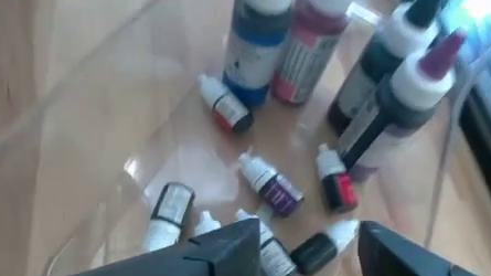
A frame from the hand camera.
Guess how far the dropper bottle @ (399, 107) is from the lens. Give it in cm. about 18.7 cm
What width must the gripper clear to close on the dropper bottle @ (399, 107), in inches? about 1.3 in
